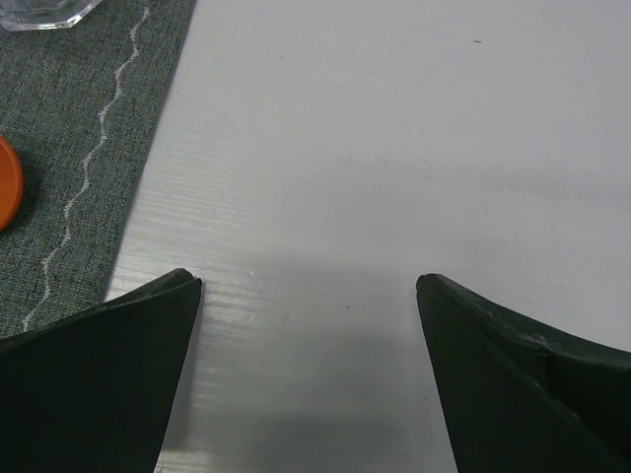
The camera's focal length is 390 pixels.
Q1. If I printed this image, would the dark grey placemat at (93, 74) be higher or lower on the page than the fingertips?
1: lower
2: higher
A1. 2: higher

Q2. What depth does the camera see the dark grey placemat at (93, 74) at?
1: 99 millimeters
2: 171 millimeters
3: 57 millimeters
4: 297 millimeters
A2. 2: 171 millimeters

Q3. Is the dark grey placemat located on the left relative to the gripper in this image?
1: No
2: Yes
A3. 2: Yes

